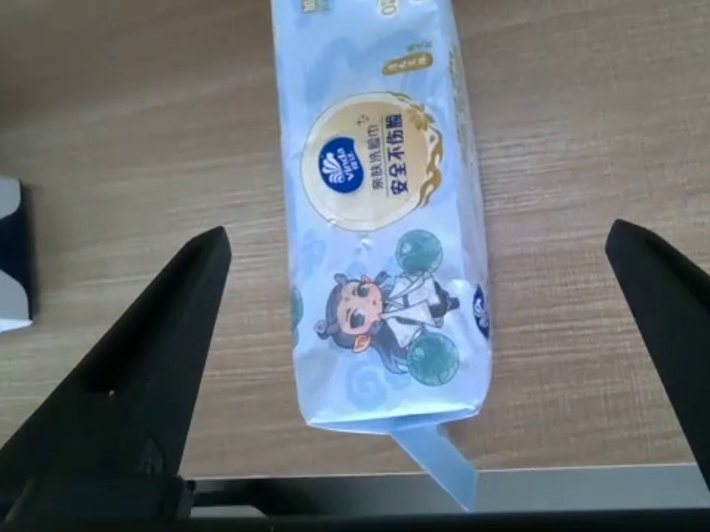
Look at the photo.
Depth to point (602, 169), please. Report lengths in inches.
It's roughly 10.3 inches from the lens.

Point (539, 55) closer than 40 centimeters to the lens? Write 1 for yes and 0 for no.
1

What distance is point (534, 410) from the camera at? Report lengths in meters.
It's roughly 0.261 meters from the lens.

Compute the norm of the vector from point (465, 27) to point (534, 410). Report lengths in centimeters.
Roughly 22.8 centimeters in a straight line.

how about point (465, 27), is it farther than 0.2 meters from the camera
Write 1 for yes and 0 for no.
1

